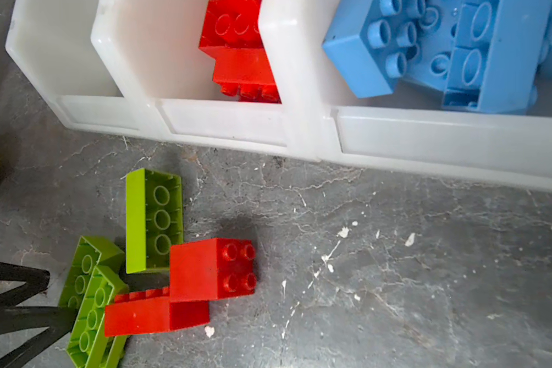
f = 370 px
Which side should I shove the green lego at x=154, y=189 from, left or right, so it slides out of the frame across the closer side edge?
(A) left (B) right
(B) right
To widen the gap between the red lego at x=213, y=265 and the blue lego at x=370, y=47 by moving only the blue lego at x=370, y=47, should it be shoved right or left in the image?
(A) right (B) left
(A) right
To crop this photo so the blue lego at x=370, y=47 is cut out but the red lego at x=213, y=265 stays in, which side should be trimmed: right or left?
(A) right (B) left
(A) right
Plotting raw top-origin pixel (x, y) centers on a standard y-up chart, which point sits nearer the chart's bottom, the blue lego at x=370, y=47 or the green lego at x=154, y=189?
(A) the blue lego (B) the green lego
(A) the blue lego
